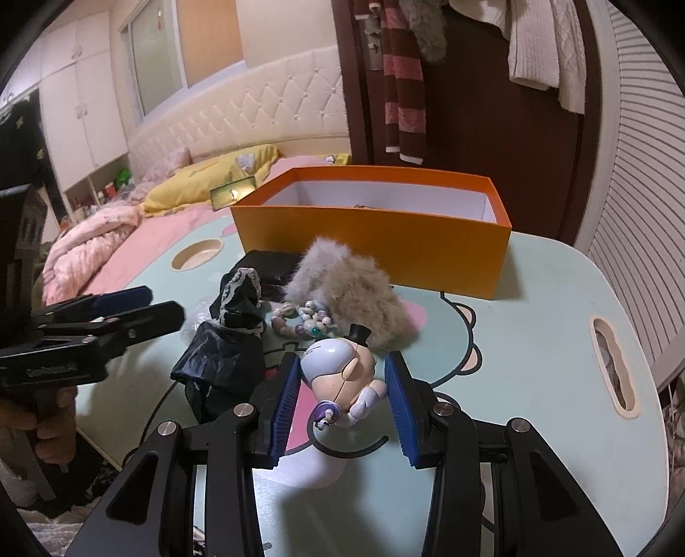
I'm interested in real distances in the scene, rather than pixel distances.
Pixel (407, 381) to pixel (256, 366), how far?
8.4 cm

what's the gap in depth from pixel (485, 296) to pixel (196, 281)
6.7 cm

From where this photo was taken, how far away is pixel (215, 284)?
24.8 cm

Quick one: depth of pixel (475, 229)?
15.8 cm

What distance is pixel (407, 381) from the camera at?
9.3 cm

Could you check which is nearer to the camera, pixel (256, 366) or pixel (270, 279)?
pixel (256, 366)

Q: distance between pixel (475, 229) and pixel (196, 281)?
26.9 cm

